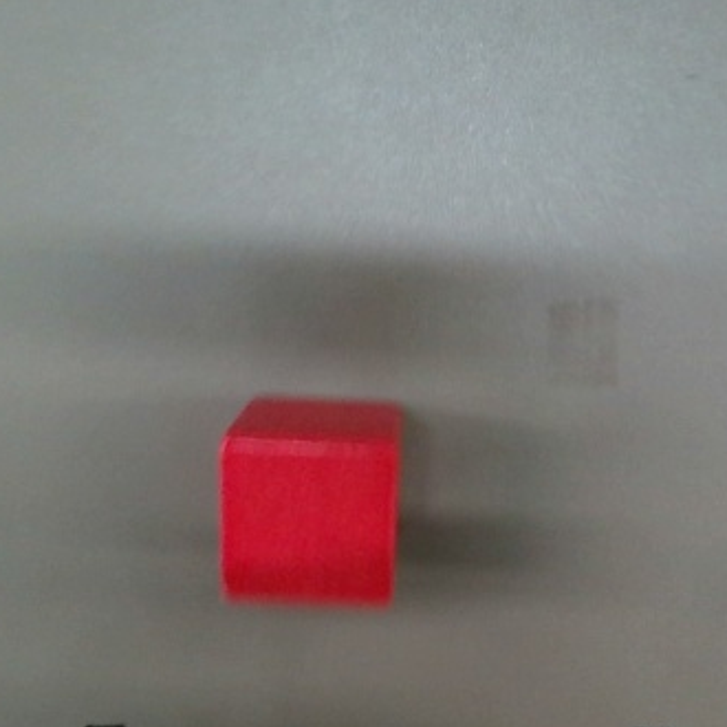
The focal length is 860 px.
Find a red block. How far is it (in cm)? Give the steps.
Location: (309, 501)
Endpoints: (219, 498), (398, 504)
Span in the image = sqrt((398 - 219)**2 + (504 - 498)**2) = 179 px
True span ~ 5.1 cm
Depth = focal length * true span / span in the image = 860 * 5.1 / 179 = 24.5 cm
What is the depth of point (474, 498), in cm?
29.2
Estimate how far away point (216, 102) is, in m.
0.254
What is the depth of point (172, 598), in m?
0.297
